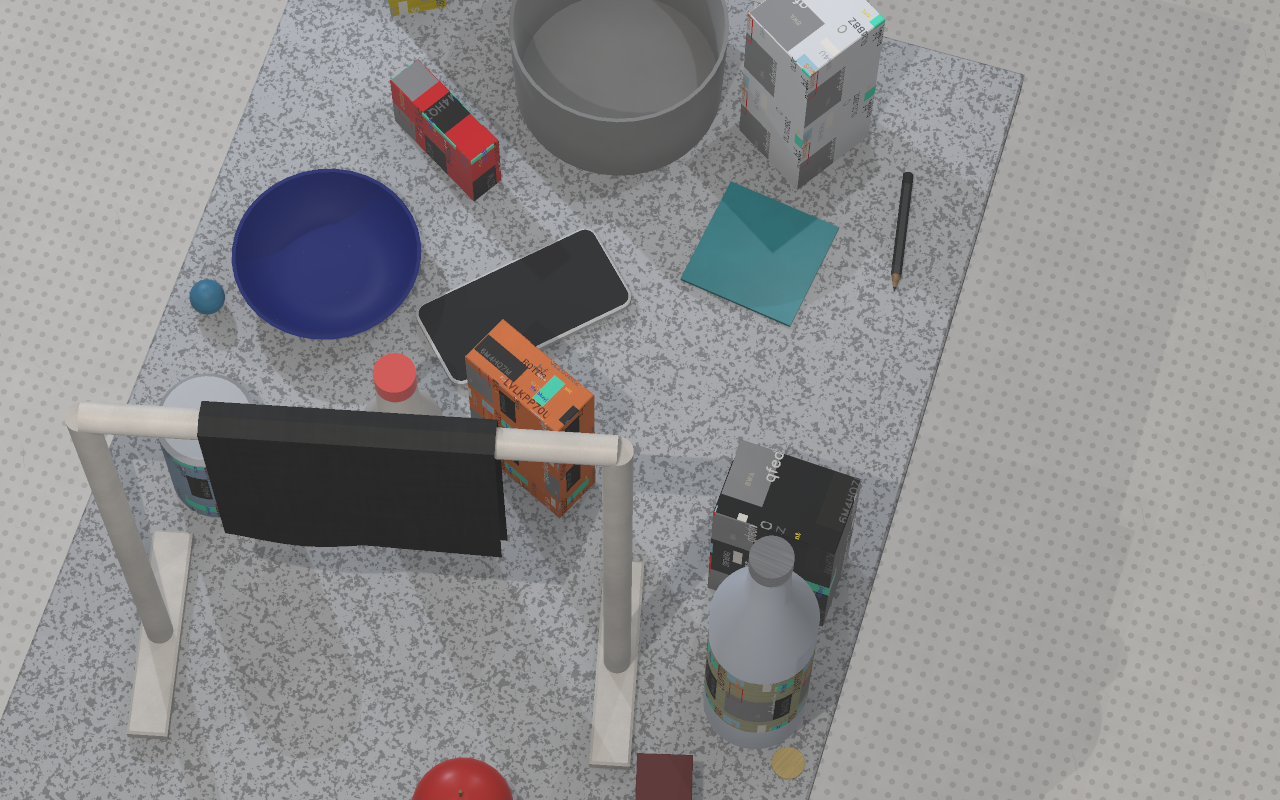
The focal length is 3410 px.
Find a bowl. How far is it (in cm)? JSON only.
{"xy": [326, 254], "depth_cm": 265.5}
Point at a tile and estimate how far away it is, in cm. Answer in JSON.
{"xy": [760, 254], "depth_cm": 265.8}
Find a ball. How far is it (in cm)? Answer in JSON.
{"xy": [207, 296], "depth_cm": 261.6}
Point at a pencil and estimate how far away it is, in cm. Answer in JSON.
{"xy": [901, 228], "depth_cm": 266.3}
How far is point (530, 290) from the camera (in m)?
2.639
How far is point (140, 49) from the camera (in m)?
3.778
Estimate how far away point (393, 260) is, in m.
2.647
